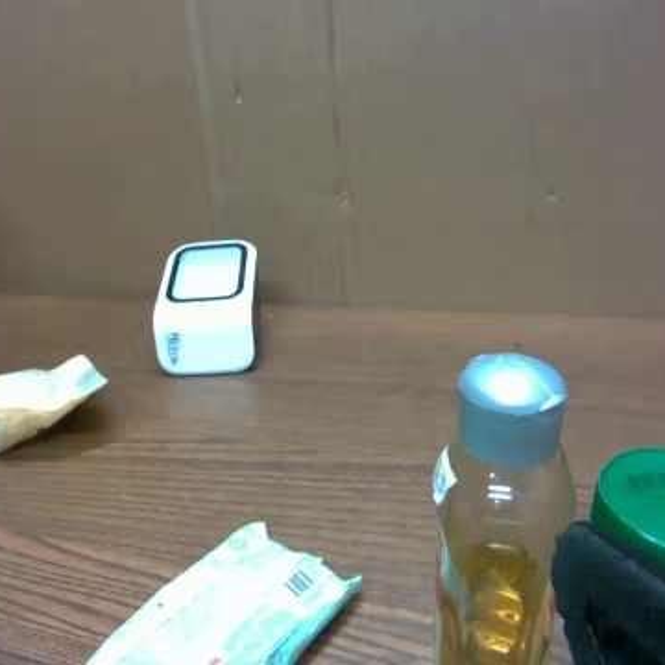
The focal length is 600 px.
Q: Are the gripper and the yellow bottle located at <505, 495> aligned to within 0.05 metres? (yes/no)
A: No
Q: Is the green-white packet located at <242, 610> to the gripper's left or to its right? Reply in plain English.
A: Relative to my fingers, the green-white packet located at <242, 610> is on my left.
Q: My camera shows the green-white packet located at <242, 610>; should I move up or down in this frame to point straight at it? Reply in plain English.
A: In the wrist camera image, pointing straight at the green-white packet located at <242, 610> requires the gripper to move down.
Q: Lateral shift needed to align the end effector with the white barcode scanner located at <205, 307>? Reply in plain English.
A: The lateral shift required before the jaws line up with the white barcode scanner located at <205, 307> is 0.058 metres to the left.
